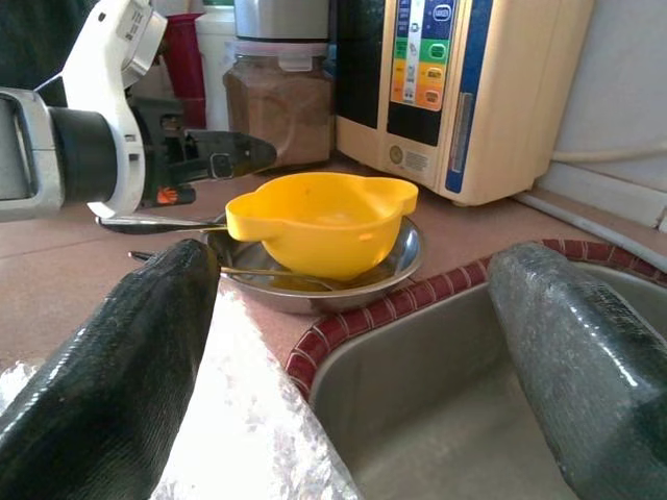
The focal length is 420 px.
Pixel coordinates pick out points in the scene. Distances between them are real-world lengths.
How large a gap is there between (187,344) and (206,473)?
0.303 feet

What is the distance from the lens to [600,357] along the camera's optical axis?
0.062 m

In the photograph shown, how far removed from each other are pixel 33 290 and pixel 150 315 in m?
0.295

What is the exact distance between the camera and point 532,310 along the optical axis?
79 millimetres

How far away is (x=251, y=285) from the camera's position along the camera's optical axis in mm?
268

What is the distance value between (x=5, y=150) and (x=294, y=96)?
33.9 centimetres

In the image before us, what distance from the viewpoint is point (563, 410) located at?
0.228 ft

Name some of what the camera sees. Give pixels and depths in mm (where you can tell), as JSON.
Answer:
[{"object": "thin metal utensil", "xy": [262, 273], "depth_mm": 277}, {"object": "bowl", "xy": [324, 219]}]

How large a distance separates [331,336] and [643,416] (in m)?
0.224

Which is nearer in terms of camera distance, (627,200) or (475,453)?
(475,453)

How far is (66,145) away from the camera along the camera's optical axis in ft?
0.638

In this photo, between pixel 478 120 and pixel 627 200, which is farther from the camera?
pixel 627 200

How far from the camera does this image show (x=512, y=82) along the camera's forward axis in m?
0.353

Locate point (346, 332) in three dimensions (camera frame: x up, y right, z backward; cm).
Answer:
(-6.0, 1.1, -27.7)

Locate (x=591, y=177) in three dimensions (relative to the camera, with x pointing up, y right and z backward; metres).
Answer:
(0.071, 0.282, -0.444)

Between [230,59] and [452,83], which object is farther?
[230,59]

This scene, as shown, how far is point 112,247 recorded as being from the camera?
0.354m

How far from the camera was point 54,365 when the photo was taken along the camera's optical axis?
57mm
